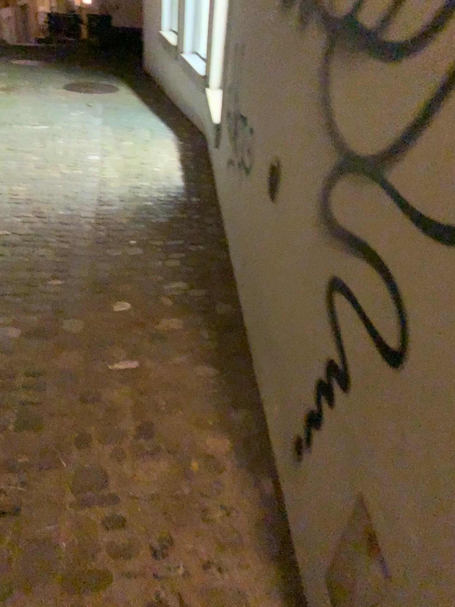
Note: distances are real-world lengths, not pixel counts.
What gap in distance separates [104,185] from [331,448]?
289 cm

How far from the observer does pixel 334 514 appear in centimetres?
97

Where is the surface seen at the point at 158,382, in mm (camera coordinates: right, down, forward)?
(-238, 297, 1774)

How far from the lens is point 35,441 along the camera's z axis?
1.51 m

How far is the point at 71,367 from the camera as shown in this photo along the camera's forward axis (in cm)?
182

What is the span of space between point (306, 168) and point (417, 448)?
833mm

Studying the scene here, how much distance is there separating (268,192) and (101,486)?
112 cm

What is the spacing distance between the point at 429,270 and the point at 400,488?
31cm

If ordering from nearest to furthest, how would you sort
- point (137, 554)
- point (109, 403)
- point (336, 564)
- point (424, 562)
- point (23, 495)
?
point (424, 562)
point (336, 564)
point (137, 554)
point (23, 495)
point (109, 403)

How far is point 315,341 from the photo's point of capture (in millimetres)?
1162

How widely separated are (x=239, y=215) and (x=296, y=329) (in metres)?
1.31

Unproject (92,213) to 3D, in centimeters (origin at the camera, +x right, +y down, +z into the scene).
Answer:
(-81, -50, 305)

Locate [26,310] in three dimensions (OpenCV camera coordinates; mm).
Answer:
(-835, 57, 2104)

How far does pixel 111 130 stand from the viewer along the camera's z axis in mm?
4742

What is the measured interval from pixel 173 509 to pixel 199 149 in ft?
11.6

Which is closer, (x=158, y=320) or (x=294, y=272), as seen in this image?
(x=294, y=272)

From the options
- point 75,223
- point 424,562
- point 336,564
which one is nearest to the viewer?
point 424,562

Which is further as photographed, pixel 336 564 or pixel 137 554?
pixel 137 554

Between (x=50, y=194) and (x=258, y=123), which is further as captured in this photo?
(x=50, y=194)

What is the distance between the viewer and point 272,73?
1.84 metres

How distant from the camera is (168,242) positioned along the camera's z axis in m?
2.76

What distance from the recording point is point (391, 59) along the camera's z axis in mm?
805

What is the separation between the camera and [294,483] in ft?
4.40
